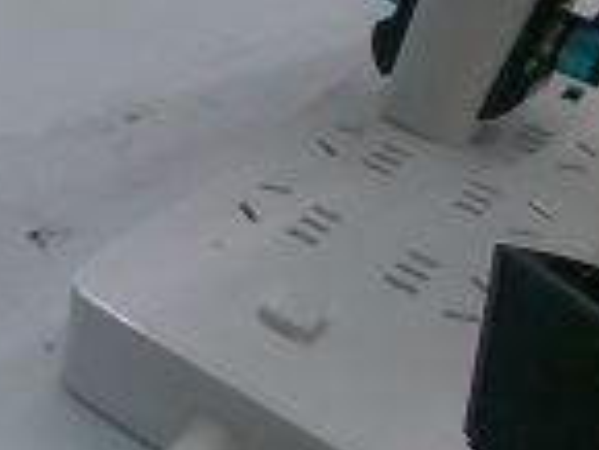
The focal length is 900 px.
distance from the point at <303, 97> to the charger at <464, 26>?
~9.6 centimeters
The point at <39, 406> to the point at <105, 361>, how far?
~2.2 centimeters
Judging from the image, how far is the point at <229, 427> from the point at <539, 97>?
~17.3 centimeters
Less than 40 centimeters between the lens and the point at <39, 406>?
Yes
